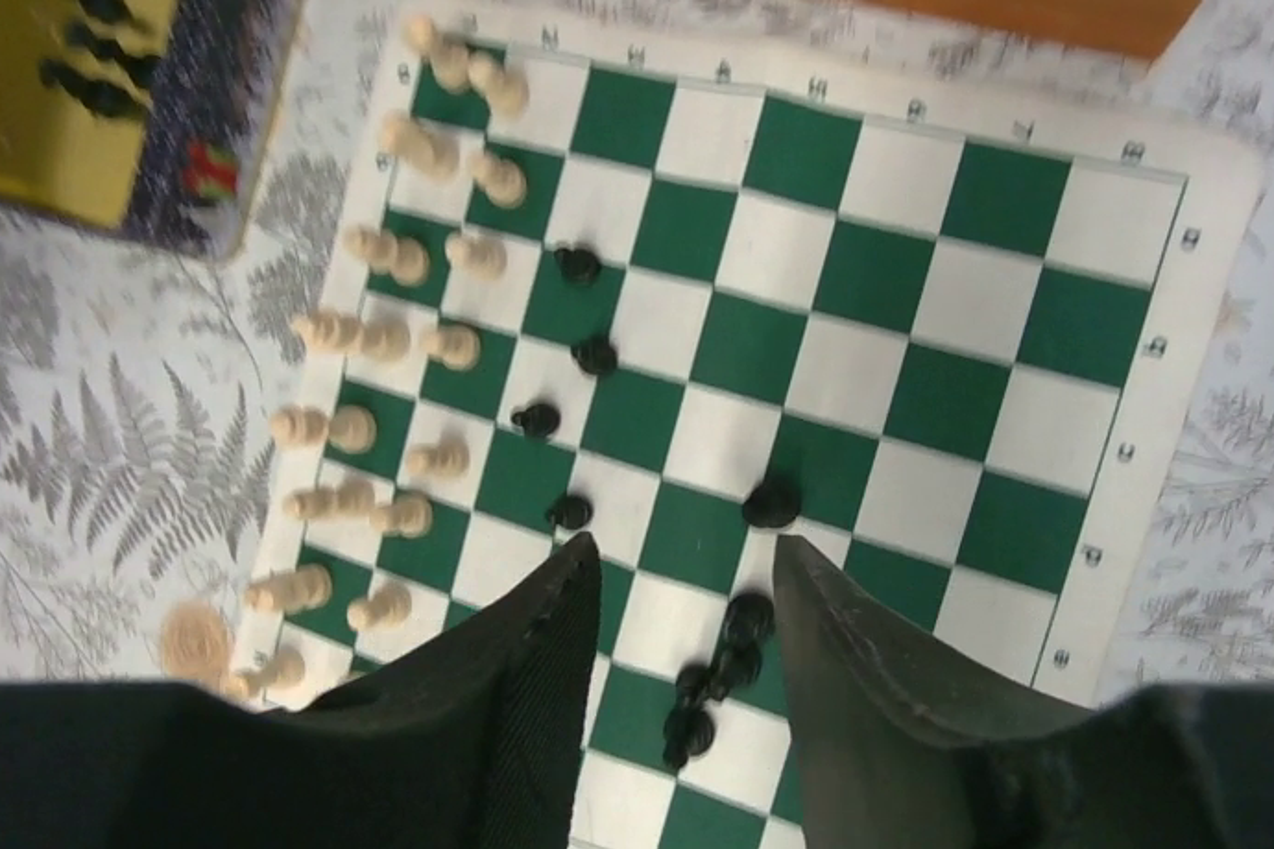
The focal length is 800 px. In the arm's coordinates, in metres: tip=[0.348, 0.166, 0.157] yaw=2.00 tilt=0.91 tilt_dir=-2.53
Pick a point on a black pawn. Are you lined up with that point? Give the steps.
Black pawn: pixel (774, 502)
Spot straight below the gripper: (782, 507)
Gap right in the image ~ -0.002 m
Gap up in the image ~ 0.002 m
Image right, in the arm's axes = (cos(yaw), sin(yaw)) = (cos(2.00), sin(2.00)) = (-0.416, 0.909)
Image up, in the arm's axes = (-sin(yaw), cos(yaw)) = (-0.909, -0.416)
Move = gap right * image right + gap up * image up = -0.002 * (-0.416, 0.909) + 0.002 * (-0.909, -0.416) = (-0.001, -0.003) m
Target = tip + move = (0.348, 0.166) + (-0.001, -0.003) = (0.347, 0.163) m
Length of the move = sqrt((-0.001)**2 + (-0.003)**2) = 0.003 m
Lined up (within 0.02 m)? 0.003 < 0.02, so yes
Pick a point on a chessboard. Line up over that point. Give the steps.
Chessboard: pixel (900, 299)
Spot straight below the gripper: (782, 507)
Gap right in the image ~ 0.043 m
Gap up in the image ~ 0.075 m
Image right, in the arm's axes = (cos(yaw), sin(yaw)) = (cos(2.00), sin(2.00)) = (-0.416, 0.909)
Image up, in the arm's axes = (-sin(yaw), cos(yaw)) = (-0.909, -0.416)
Move = gap right * image right + gap up * image up = 0.043 * (-0.416, 0.909) + 0.075 * (-0.909, -0.416) = (-0.086, 0.008) m
Target = tip + move = (0.348, 0.166) + (-0.086, 0.008) = (0.262, 0.174) m
Length of the move = sqrt((-0.086)**2 + 0.008**2) = 0.086 m
Lined up already (within 0.02 m)? 0.086 >= 0.02, so no
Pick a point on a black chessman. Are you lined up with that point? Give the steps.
Black chessman: pixel (100, 96)
Spot straight below the gripper: (782, 507)
Gap right in the image ~ -0.303 m
Gap up in the image ~ 0.182 m
Image right, in the arm's axes = (cos(yaw), sin(yaw)) = (cos(2.00), sin(2.00)) = (-0.416, 0.909)
Image up, in the arm's axes = (-sin(yaw), cos(yaw)) = (-0.909, -0.416)
Move = gap right * image right + gap up * image up = -0.303 * (-0.416, 0.909) + 0.182 * (-0.909, -0.416) = (-0.039, -0.351) m
Target = tip + move = (0.348, 0.166) + (-0.039, -0.351) = (0.309, -0.185) m
Length of the move = sqrt((-0.039)**2 + (-0.351)**2) = 0.353 m
Lined up (within 0.02 m)? 0.353 >= 0.02, so no
